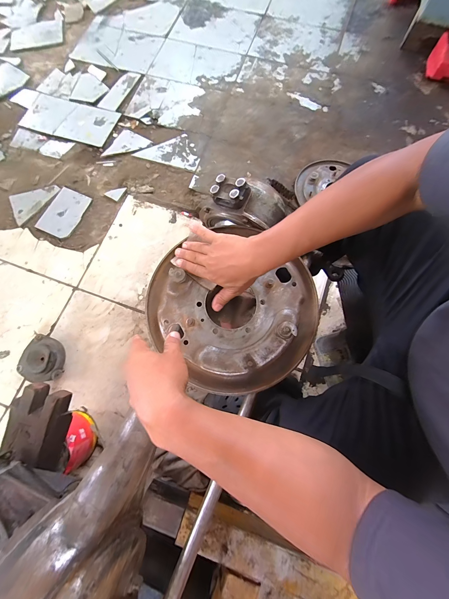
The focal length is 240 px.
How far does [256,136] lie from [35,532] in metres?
1.225

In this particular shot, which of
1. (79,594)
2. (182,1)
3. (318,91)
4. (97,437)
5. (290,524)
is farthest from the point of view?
(182,1)

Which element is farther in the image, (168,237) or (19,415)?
(168,237)

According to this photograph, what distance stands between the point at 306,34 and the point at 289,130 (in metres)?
0.534

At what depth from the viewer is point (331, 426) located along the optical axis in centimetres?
31.6

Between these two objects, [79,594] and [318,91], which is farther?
[318,91]

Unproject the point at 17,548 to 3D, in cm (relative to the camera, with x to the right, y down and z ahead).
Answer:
(-27.2, 32.8, 31.7)

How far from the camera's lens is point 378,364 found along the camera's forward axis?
1.254 ft

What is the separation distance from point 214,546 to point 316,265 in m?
0.628

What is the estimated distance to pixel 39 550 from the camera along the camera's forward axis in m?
0.321

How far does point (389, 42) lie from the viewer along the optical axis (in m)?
1.079

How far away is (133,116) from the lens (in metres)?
1.011

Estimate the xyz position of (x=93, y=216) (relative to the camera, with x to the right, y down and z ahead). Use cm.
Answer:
(-48.8, -30.9, 89.4)

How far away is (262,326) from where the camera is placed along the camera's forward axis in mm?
421

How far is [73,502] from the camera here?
1.193 feet

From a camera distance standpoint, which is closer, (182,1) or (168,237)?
(168,237)

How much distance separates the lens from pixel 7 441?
0.514 metres

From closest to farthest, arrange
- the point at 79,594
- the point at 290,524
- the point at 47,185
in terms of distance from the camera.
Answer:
1. the point at 290,524
2. the point at 79,594
3. the point at 47,185

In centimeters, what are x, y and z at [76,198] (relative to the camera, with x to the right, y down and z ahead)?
(-55.4, -37.9, 90.0)

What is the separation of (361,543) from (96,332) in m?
0.794

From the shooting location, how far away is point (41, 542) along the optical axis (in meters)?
0.327

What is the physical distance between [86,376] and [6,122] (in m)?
1.118

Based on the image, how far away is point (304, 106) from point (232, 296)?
3.480 ft
